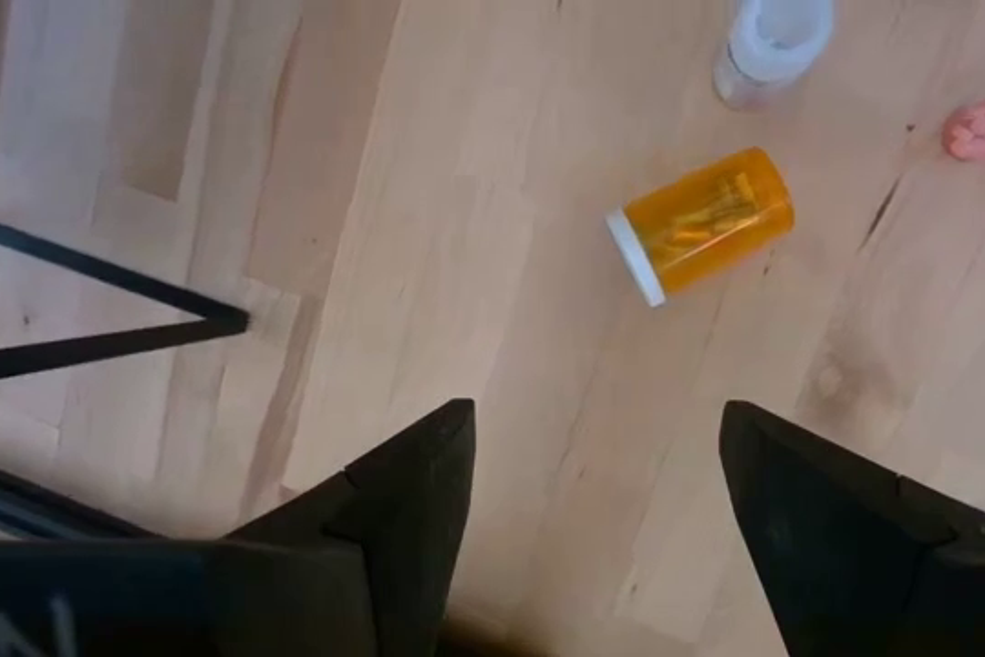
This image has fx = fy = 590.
In the end effector's frame, what displacement reaches the orange bottle near (705, 225), in inches?

2.2 in to the right, then 0.6 in up, then 5.5 in forward

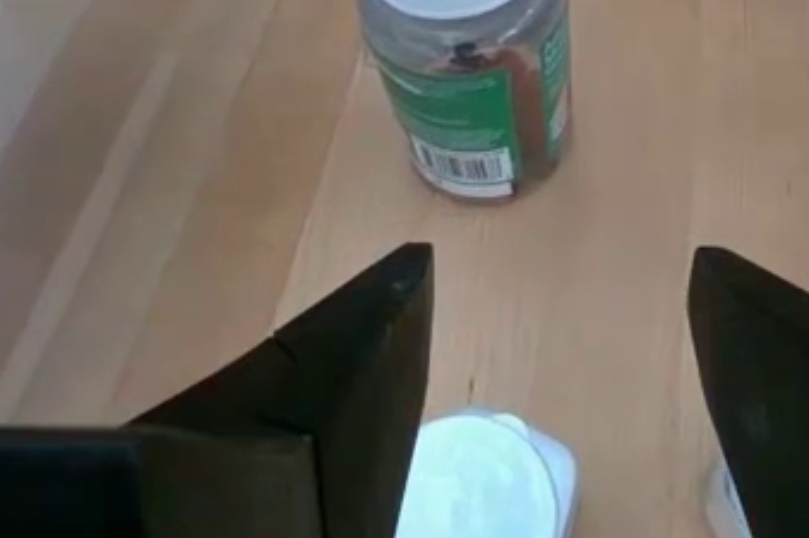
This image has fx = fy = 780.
In the end effector's frame, what displacement reaches the white-capped bottle near (483, 493), in inches?

0.5 in to the left, then 2.7 in down, then 1.3 in forward

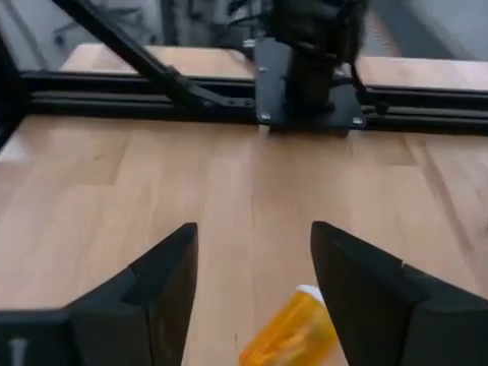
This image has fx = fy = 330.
In the end effector's frame, what displacement reaches the orange bottle near (290, 330), in inches?

1.1 in to the right, then 4.3 in down, then 2.8 in forward

